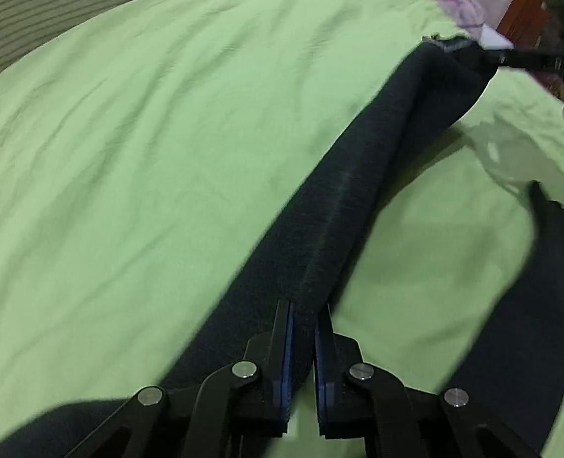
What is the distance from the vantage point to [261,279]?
0.533 feet

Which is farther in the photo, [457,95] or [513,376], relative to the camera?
[457,95]

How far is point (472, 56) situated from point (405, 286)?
223 mm

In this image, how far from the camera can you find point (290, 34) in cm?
28.3

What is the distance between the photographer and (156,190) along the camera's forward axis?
19.9cm

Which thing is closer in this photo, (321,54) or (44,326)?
(44,326)

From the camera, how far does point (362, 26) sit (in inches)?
13.04

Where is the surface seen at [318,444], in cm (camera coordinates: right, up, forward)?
(1.9, -12.7, 14.9)

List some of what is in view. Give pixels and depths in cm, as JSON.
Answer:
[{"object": "lime-green bedsheet", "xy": [136, 147], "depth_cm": 20.5}, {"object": "dark pants", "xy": [360, 196], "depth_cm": 18.3}]

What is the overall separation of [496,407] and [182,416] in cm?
20.2

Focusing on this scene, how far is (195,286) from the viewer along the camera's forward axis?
0.592 ft

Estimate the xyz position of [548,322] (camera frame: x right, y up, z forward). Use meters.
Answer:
(0.214, -0.076, 0.172)

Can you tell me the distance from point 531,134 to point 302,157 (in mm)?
333

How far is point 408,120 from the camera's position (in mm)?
217

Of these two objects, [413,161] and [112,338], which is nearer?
[112,338]

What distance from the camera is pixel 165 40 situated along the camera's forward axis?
0.259 m

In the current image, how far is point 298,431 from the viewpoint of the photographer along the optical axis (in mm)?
151

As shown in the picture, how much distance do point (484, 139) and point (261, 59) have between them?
0.242 metres
